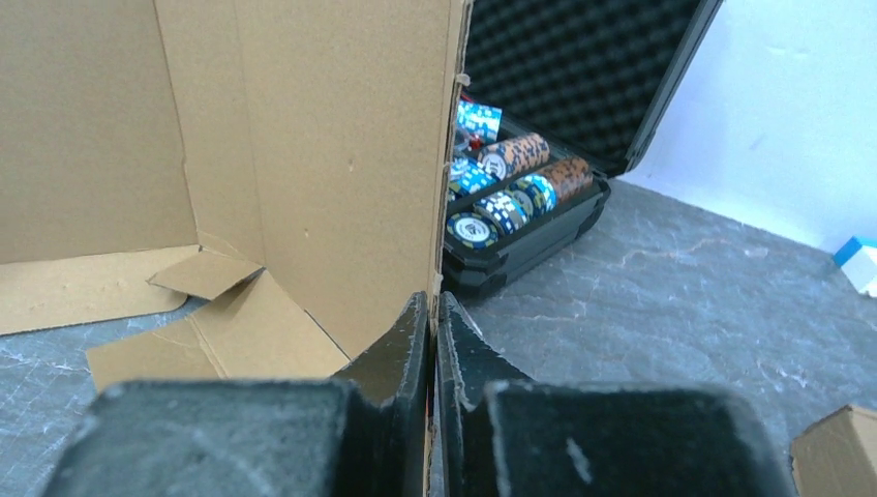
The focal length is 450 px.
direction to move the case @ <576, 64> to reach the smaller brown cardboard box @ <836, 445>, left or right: right
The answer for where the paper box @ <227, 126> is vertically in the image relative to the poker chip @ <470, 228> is up.
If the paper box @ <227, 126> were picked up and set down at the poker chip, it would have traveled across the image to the right.
